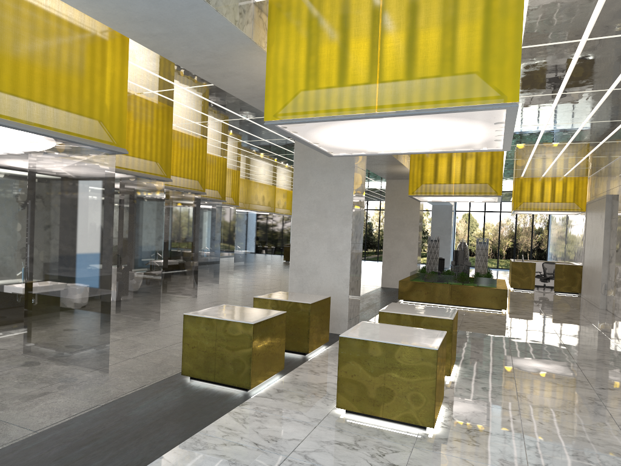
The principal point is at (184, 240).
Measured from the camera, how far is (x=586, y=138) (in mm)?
16305

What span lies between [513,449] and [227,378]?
3.92 m

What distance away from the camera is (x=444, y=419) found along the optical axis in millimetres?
7451

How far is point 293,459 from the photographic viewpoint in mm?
5968

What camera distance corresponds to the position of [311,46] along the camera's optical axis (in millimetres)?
7027

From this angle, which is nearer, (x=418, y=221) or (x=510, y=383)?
(x=510, y=383)

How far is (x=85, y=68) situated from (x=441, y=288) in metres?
16.7

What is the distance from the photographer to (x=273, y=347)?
8937 millimetres

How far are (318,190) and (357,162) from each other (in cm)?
122

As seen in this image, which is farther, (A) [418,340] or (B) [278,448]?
(A) [418,340]

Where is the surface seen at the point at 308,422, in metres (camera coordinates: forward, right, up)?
(7.12, 1.70, -2.50)

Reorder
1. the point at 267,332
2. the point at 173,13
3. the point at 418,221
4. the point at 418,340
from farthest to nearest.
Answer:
1. the point at 418,221
2. the point at 267,332
3. the point at 418,340
4. the point at 173,13

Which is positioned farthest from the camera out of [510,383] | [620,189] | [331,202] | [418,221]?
[418,221]

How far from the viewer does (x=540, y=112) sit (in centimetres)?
1322

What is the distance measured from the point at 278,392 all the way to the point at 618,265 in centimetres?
1778

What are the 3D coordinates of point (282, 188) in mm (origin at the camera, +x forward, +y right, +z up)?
(40120, 7577, 4066)

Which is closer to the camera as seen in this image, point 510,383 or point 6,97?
point 6,97

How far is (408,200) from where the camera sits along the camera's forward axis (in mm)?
25334

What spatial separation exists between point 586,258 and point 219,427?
1003 inches

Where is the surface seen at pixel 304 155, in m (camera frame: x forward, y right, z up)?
(13.89, 3.23, 2.30)

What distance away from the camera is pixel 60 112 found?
767 cm

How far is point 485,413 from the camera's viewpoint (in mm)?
7780

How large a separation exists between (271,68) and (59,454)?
5718 mm
